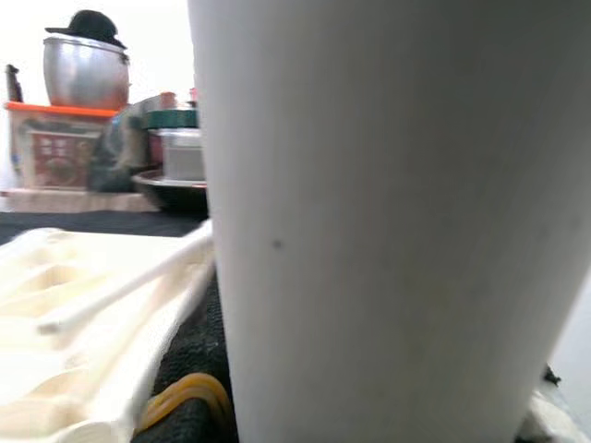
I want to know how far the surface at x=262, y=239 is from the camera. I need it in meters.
0.053m.
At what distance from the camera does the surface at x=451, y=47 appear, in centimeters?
3.7cm.
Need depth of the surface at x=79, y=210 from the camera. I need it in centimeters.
111.4cm.
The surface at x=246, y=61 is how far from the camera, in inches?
1.8in.
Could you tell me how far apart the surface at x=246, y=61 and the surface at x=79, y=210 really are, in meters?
1.247m.
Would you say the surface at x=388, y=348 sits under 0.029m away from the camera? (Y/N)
N.
